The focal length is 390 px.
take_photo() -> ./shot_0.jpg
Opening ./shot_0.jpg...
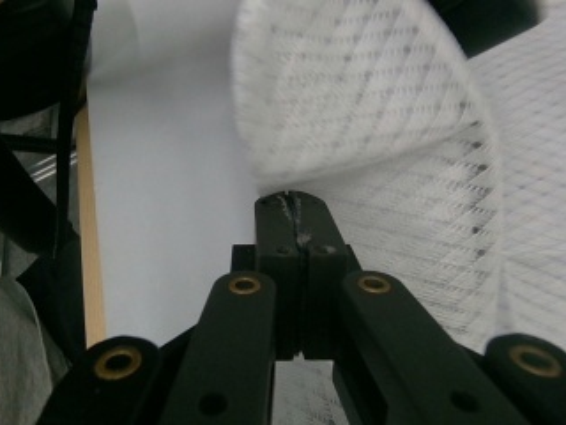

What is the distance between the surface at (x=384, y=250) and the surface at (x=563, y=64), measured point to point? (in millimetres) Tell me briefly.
Around 118 mm.
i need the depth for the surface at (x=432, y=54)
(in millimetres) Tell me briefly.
It's roughly 126 mm from the lens.
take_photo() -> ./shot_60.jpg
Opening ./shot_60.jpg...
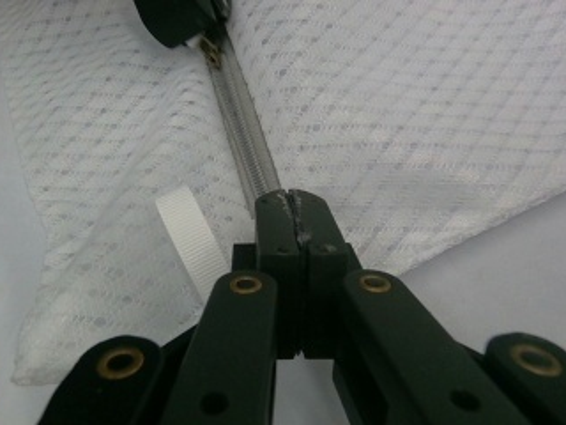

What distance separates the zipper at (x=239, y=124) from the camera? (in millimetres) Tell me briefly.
122 mm from the camera.
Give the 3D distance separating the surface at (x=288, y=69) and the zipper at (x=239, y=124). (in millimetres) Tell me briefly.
Roughly 32 mm in a straight line.
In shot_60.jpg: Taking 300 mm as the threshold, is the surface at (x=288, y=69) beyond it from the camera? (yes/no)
No
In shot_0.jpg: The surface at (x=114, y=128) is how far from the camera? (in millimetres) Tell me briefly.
About 241 mm from the camera.
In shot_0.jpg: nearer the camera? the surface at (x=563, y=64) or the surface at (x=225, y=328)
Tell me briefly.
The surface at (x=225, y=328) is nearer the lens.
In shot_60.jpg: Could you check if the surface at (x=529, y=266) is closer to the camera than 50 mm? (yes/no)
No
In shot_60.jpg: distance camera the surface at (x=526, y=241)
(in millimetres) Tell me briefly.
Roughly 107 mm.
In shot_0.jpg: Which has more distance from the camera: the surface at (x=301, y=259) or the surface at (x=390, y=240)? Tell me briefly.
The surface at (x=390, y=240), by depth.
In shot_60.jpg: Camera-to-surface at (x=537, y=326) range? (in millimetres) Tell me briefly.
Somewhere near 98 mm.
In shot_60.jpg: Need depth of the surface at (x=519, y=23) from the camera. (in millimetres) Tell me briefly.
Looks like 139 mm.
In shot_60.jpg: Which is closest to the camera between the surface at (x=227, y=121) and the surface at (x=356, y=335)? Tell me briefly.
The closer one is the surface at (x=356, y=335).
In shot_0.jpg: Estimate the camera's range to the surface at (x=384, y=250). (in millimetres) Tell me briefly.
The surface at (x=384, y=250) sits about 148 mm away.
